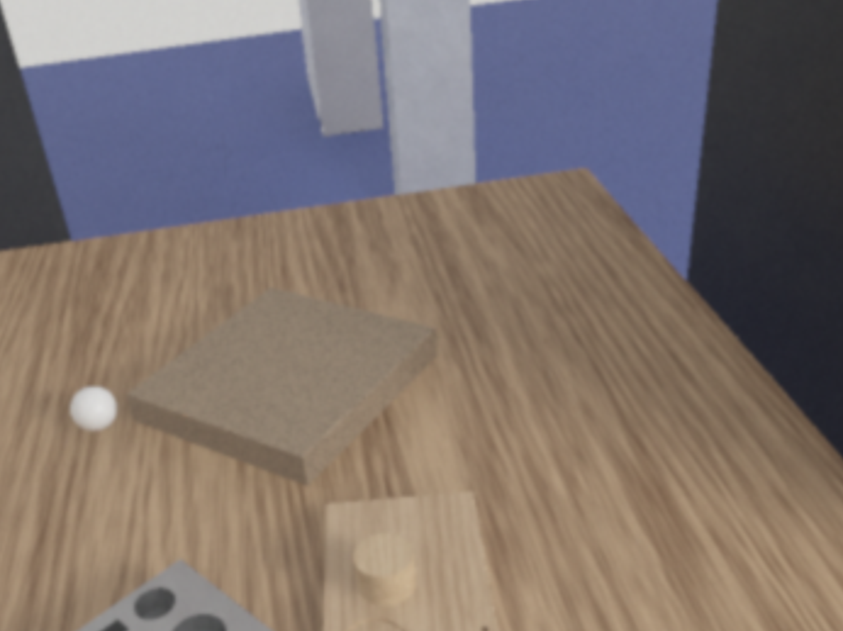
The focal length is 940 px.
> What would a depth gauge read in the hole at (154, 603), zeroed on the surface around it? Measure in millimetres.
18 mm
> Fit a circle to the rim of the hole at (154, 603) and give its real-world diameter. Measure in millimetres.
28 mm
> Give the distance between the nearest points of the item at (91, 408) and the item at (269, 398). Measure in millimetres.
12 mm
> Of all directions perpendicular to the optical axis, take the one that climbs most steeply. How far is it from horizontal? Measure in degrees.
59 deg
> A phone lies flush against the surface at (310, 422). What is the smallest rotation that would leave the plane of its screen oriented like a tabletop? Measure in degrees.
0 deg
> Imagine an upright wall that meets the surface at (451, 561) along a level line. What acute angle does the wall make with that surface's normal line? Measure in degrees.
0 deg
